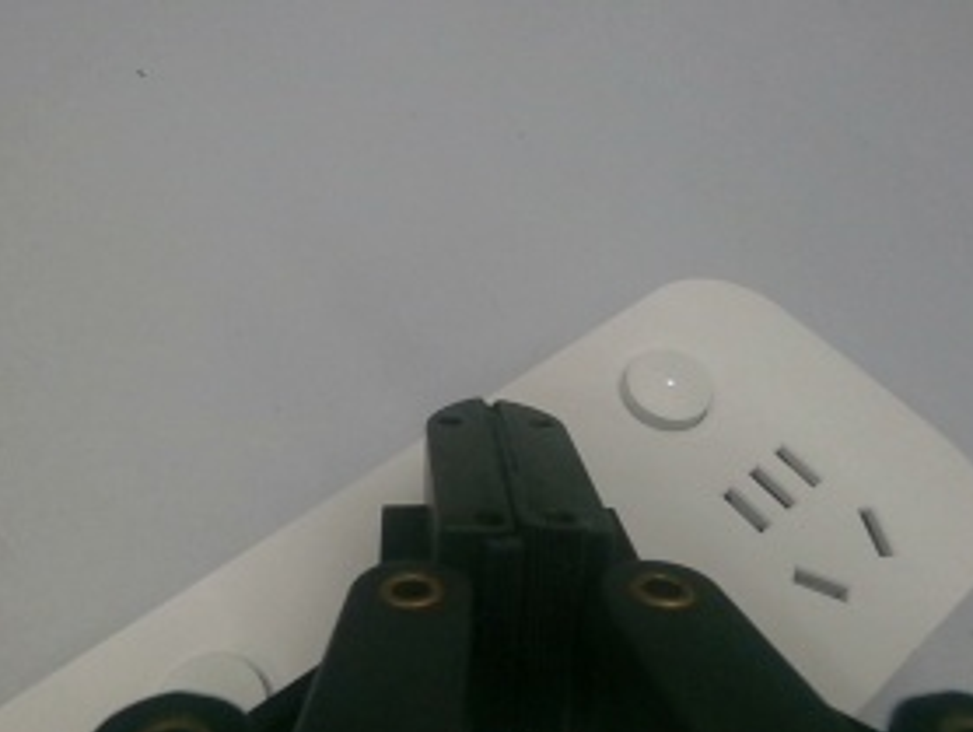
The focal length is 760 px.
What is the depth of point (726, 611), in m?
0.067
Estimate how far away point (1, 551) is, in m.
0.139
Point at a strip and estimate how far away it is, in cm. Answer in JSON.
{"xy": [782, 436], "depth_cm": 12.0}
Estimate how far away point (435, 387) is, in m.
0.163
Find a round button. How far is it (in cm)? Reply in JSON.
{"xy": [670, 387], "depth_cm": 12.3}
